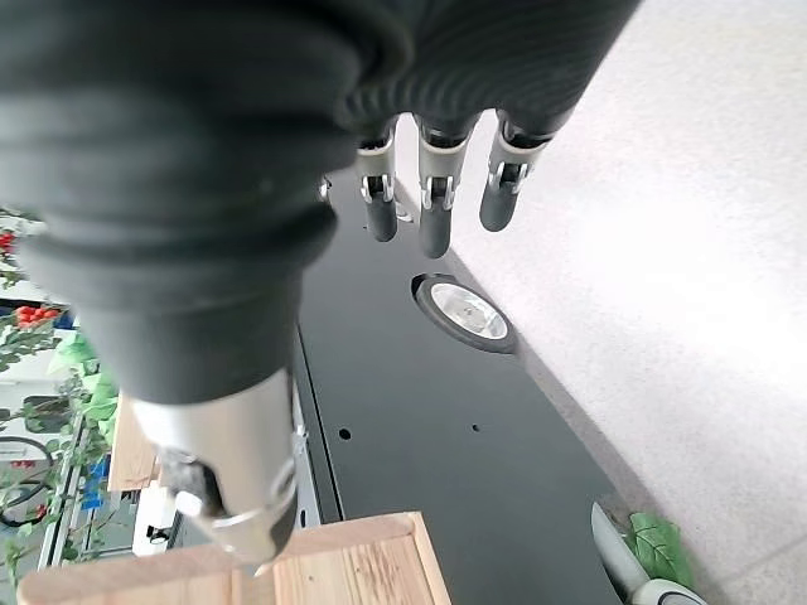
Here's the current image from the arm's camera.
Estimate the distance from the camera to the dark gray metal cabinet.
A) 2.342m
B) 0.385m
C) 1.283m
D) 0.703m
B)
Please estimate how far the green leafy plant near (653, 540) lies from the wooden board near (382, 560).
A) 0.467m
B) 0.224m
A)
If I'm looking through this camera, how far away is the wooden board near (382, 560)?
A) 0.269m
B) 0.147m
B)
